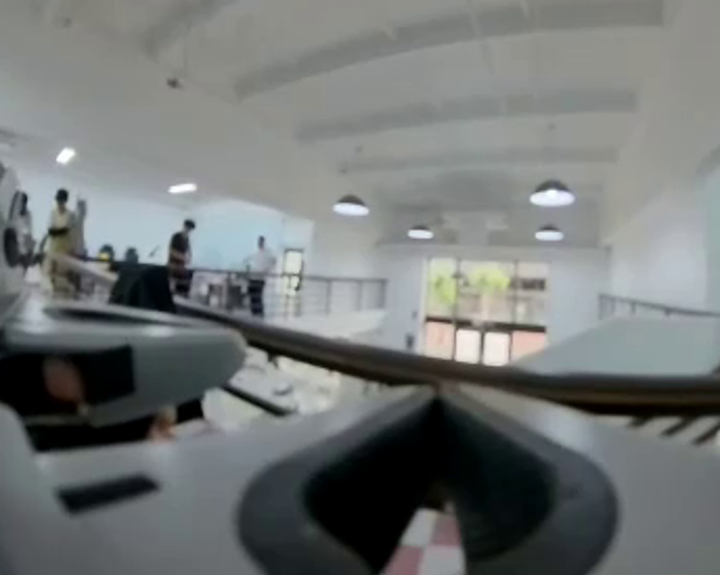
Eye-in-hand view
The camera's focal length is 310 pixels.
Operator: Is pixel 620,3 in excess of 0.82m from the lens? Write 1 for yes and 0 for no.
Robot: 1
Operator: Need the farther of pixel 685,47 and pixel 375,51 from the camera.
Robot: pixel 375,51
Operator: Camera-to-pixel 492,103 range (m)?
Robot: 3.52
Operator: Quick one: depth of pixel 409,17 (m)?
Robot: 2.47
